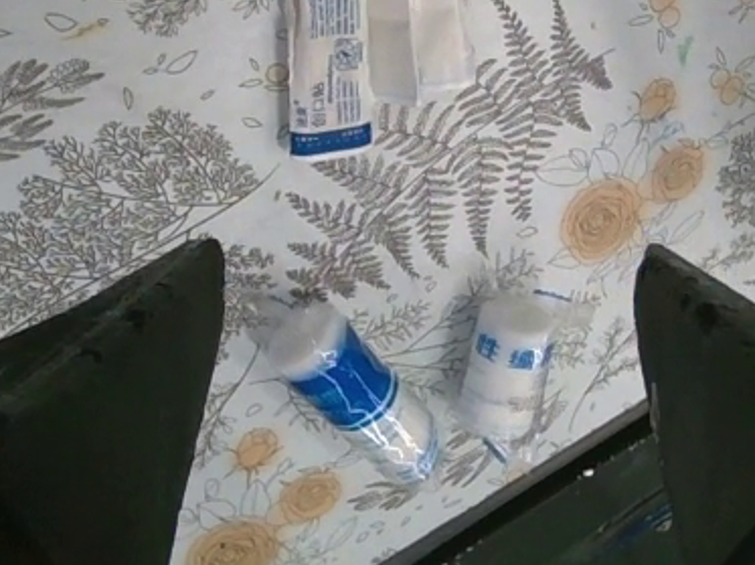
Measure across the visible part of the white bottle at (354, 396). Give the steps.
True size ≈ 2.8 cm
Opposite edges: (330, 419), (386, 367)
Apparent size = √((386 - 330)² + (419 - 367)²) = 76 px
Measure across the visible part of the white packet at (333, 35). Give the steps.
True size ≈ 2.6 cm
Opposite edges: (290, 39), (366, 33)
Apparent size = √((366 - 290)² + (39 - 33)²) = 76 px
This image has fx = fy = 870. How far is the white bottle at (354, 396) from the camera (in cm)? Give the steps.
Distance from the camera = focal length × true size / apparent size = 870 × 2.8 / 76 = 32.1 cm
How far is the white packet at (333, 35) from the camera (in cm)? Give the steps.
Distance from the camera = focal length × true size / apparent size = 870 × 2.6 / 76 = 29.8 cm
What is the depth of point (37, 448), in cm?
8.2
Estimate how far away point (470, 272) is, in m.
0.365
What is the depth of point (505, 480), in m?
0.422
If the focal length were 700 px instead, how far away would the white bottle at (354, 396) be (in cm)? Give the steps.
Distance from the camera = focal length × true size / apparent size = 700 × 2.8 / 76 = 25.8 cm
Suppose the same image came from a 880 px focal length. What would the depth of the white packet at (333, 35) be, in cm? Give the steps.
Distance from the camera = focal length × true size / apparent size = 880 × 2.6 / 76 = 30.1 cm
